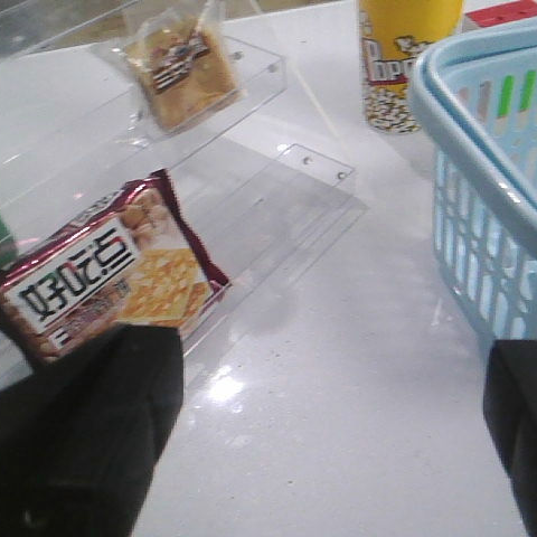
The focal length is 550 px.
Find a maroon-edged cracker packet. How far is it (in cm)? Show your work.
Position in the image: (125, 262)
Edge pixels: (19, 346), (195, 234)
Span in the image = √((195 − 19)² + (346 − 234)²) = 209 px
Real span ≈ 13.8 cm
Distance from the camera = focal length × real span / span in the image = 550 × 13.8 / 209 = 36.3 cm
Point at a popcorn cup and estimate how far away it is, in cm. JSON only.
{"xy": [397, 28], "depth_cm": 52.7}
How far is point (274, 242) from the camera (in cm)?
52.0
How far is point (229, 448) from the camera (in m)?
0.39
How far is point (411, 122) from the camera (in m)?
0.61
